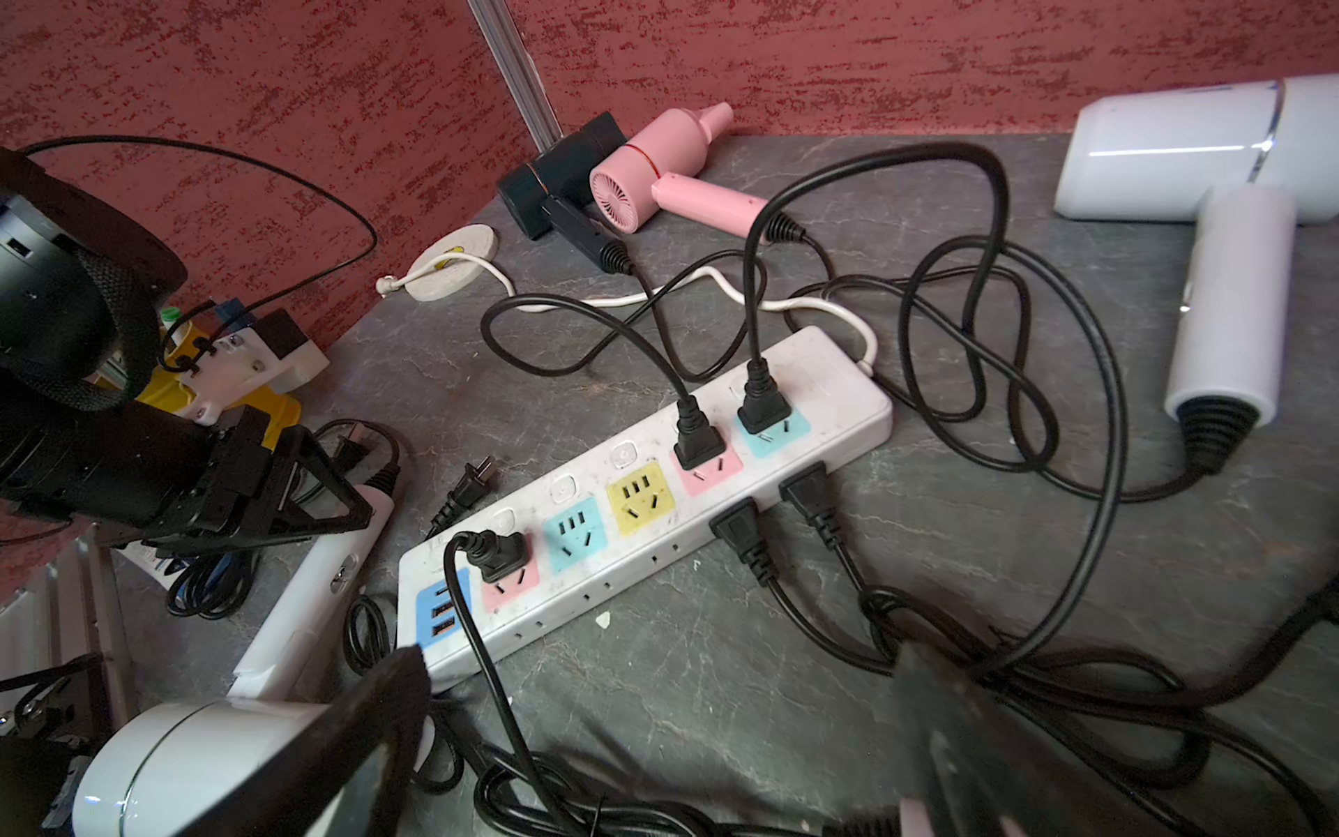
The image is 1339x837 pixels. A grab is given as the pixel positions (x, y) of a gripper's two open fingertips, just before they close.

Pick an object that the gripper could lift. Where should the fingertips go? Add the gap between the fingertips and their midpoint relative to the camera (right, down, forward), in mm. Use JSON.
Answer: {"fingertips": [[929, 249], [931, 197]], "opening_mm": 31, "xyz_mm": [106, -68, 184]}

